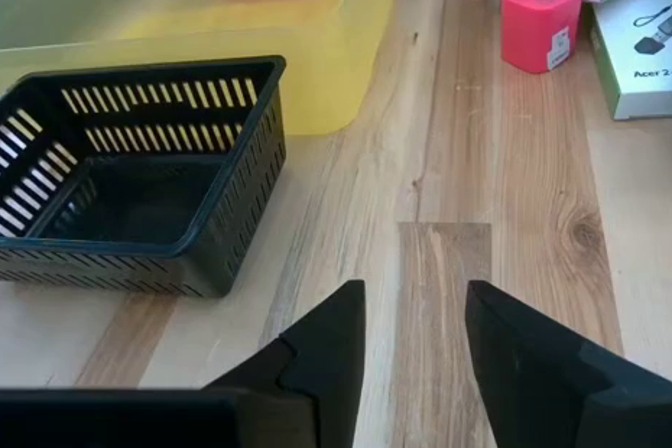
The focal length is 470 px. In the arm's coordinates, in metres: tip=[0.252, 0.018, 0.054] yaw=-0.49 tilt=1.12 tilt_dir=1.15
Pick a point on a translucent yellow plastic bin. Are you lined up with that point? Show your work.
Translucent yellow plastic bin: pixel (130, 9)
Where the gripper would land if lowered straight down: (436, 409)
Error right in the picture ≈ -0.226 m
Error up in the picture ≈ 0.344 m
Picture right, in the arm's axes = (cos(yaw), sin(yaw)) = (cos(-0.49), sin(-0.49)) = (0.882, -0.471)
Picture up, in the arm's axes = (-sin(yaw), cos(yaw)) = (0.471, 0.882)
Move = error right * picture right + error up * picture up = -0.226 * (0.882, -0.471) + 0.344 * (0.471, 0.882) = (-0.037, 0.410) m
Goal = tip + move = (0.252, 0.018) + (-0.037, 0.410) = (0.215, 0.428) m
Length of the move = sqrt((-0.037)^2 + 0.410^2) = 0.412 m
Lined up (within 0.02 m)? 0.412 >= 0.02, so no
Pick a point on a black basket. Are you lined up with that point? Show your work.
Black basket: pixel (98, 188)
Where the gripper would land if lowered straight down: (436, 409)
Error right in the picture ≈ -0.173 m
Error up in the picture ≈ 0.130 m
Picture right, in the arm's axes = (cos(yaw), sin(yaw)) = (cos(-0.49), sin(-0.49)) = (0.882, -0.471)
Picture up, in the arm's axes = (-sin(yaw), cos(yaw)) = (0.471, 0.882)
Move = error right * picture right + error up * picture up = -0.173 * (0.882, -0.471) + 0.130 * (0.471, 0.882) = (-0.091, 0.196) m
Goal = tip + move = (0.252, 0.018) + (-0.091, 0.196) = (0.161, 0.214) m
Length of the move = sqrt((-0.091)^2 + 0.196^2) = 0.216 m
Lined up (within 0.02 m)? 0.216 >= 0.02, so no
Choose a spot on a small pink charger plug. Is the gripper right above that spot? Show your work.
Small pink charger plug: pixel (541, 0)
Where the gripper would land if lowered straight down: (436, 409)
Error right in the picture ≈ 0.074 m
Error up in the picture ≈ 0.181 m
Picture right, in the arm's axes = (cos(yaw), sin(yaw)) = (cos(-0.49), sin(-0.49)) = (0.882, -0.471)
Picture up, in the arm's axes = (-sin(yaw), cos(yaw)) = (0.471, 0.882)
Move = error right * picture right + error up * picture up = 0.074 * (0.882, -0.471) + 0.181 * (0.471, 0.882) = (0.151, 0.125) m
Goal = tip + move = (0.252, 0.018) + (0.151, 0.125) = (0.403, 0.143) m
Length of the move = sqrt(0.151^2 + 0.125^2) = 0.196 m
Lined up (within 0.02 m)? 0.196 >= 0.02, so no
